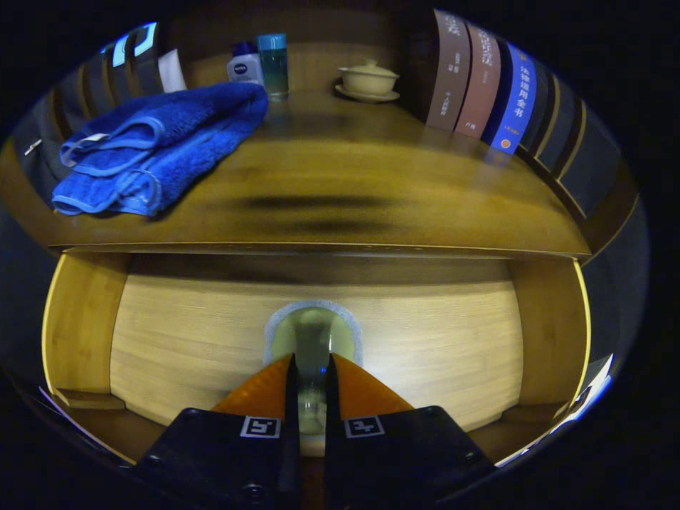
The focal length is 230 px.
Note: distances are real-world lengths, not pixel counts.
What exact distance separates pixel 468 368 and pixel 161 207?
29.8 cm

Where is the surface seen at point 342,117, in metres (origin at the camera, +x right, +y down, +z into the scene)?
(0.007, -0.159, 0.195)

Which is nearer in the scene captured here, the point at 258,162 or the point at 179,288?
the point at 258,162

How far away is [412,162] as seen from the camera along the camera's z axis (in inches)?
5.86

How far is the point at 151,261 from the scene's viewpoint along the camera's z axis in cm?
21.5

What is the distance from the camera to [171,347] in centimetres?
16.9

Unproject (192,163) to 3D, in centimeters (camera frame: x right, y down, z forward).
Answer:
(-9.0, -6.8, 11.4)

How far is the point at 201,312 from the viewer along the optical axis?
19.3 cm

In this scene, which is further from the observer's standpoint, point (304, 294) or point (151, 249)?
point (304, 294)

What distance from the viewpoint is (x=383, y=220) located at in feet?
0.371

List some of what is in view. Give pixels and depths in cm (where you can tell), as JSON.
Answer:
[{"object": "folded blue towel", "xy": [159, 151], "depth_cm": 10.1}, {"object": "blue-green bottle", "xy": [274, 62]}, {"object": "clear round knob", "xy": [313, 328]}, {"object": "saucer", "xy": [367, 97], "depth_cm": 23.0}, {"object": "darker wooden countertop", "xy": [352, 183], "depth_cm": 12.9}, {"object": "white bottle", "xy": [243, 70]}]

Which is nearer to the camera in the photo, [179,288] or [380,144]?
[380,144]

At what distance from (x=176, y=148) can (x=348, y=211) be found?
4.73 inches

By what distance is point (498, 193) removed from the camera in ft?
0.463

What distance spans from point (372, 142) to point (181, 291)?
9.60 inches

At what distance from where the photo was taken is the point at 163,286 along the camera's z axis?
202 millimetres

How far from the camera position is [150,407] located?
0.126 metres

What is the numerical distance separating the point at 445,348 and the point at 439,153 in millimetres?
202
